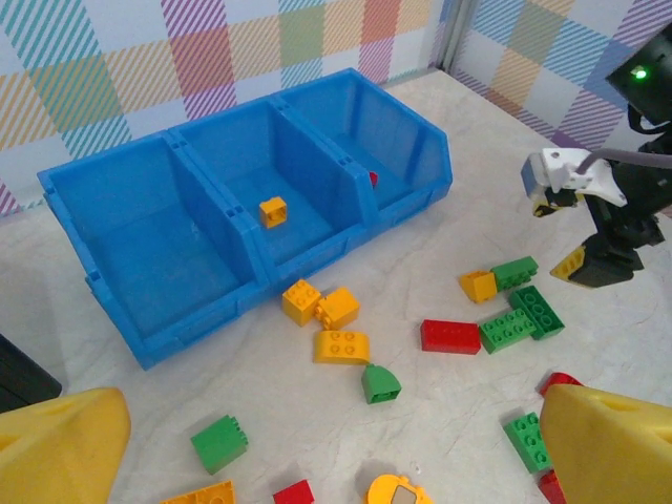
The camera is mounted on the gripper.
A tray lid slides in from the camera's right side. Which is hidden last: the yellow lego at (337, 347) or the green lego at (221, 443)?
The green lego.
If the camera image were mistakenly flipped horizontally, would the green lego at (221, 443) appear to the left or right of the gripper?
Right.
